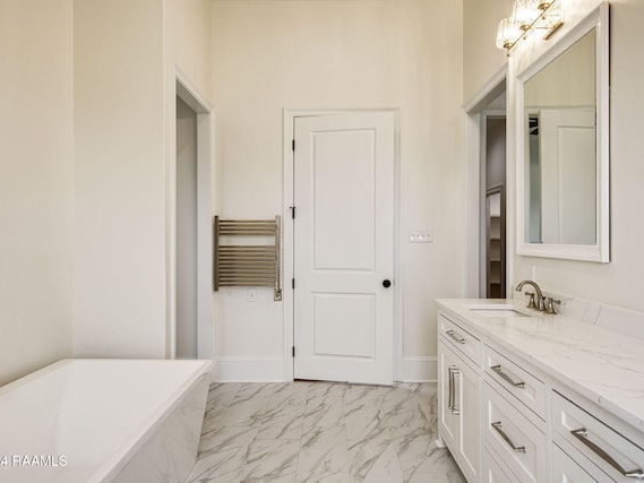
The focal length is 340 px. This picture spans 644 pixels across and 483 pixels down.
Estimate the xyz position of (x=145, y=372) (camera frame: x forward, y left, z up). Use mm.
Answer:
(1731, 897, -668)

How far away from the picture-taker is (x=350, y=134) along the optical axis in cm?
295

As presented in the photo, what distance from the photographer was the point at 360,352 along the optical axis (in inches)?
115

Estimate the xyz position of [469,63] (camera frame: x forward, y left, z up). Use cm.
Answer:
(280, -124, 149)

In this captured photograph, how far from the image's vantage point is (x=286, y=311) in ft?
9.82

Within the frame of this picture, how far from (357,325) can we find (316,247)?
2.52 feet

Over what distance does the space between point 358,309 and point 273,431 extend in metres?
1.16

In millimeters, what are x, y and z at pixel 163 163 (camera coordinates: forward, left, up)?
(2003, 932, 460)

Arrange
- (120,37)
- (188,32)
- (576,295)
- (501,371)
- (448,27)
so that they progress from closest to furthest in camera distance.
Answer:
(501,371), (576,295), (120,37), (188,32), (448,27)

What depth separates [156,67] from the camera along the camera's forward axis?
201 centimetres

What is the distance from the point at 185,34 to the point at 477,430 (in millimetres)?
2945

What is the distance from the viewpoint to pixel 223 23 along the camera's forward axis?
3008 mm

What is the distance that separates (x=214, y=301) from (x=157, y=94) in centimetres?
167

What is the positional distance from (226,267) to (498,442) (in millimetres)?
2335

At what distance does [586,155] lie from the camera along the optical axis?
4.82 ft

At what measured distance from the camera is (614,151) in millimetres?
1329

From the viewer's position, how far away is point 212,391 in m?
2.81

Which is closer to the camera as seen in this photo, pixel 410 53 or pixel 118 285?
pixel 118 285

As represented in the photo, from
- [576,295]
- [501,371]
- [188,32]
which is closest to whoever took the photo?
[501,371]

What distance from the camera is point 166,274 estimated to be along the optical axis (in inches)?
79.9

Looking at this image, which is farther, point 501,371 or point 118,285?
point 118,285

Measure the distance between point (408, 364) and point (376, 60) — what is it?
8.89ft
